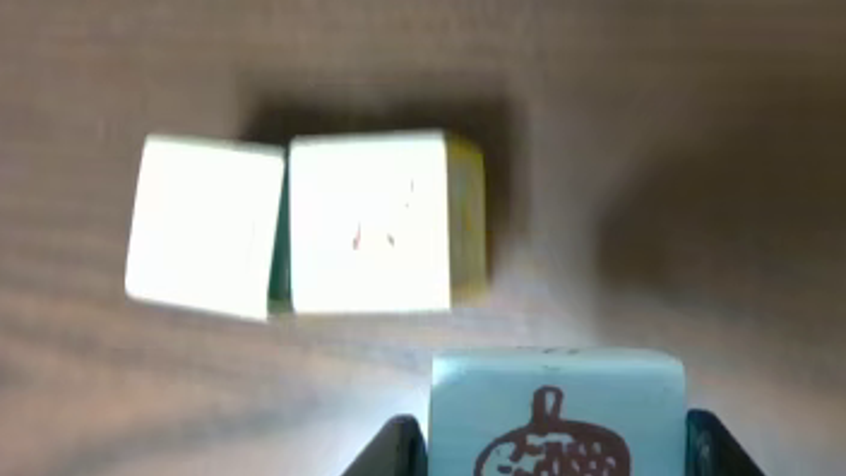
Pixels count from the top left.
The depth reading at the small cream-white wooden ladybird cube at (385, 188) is 141 mm.
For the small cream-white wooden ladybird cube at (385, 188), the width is 38 mm.
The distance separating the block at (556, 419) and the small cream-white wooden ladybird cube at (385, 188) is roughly 69 mm.
